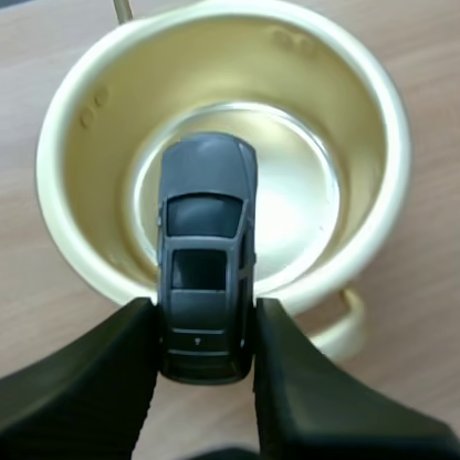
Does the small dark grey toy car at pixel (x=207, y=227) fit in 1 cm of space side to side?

no

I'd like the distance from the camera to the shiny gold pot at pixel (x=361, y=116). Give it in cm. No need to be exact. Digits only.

21

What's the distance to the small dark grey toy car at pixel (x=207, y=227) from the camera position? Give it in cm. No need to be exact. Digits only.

11

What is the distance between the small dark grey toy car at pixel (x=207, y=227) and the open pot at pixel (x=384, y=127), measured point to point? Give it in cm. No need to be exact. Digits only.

11

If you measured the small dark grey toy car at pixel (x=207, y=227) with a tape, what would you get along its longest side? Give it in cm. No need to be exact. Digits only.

7

